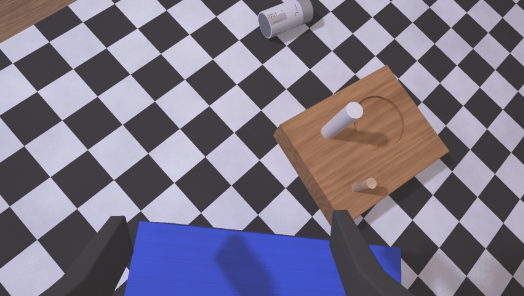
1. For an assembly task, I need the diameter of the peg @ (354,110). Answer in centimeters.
roughly 1.2 cm
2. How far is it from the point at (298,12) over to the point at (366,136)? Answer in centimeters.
roughly 13.8 cm
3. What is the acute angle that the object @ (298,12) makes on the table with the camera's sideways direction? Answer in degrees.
roughly 30 deg
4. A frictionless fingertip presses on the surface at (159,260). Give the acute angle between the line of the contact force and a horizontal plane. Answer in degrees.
roughly 90 deg
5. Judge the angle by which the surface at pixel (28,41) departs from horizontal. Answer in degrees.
roughly 0 deg
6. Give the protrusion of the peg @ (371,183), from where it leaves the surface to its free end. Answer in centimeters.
roughly 2.6 cm
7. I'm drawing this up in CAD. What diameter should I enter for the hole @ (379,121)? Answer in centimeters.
roughly 4.9 cm
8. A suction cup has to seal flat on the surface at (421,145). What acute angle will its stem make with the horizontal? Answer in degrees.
roughly 90 deg
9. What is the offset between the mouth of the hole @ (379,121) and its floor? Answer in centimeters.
roughly 0.4 cm
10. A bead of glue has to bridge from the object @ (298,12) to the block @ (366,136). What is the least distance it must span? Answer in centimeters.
roughly 8.3 cm
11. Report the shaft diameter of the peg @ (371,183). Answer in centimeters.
roughly 0.8 cm
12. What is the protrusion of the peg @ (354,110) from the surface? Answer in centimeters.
roughly 5.1 cm
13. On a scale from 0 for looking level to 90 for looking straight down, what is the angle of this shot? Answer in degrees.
roughly 73 deg
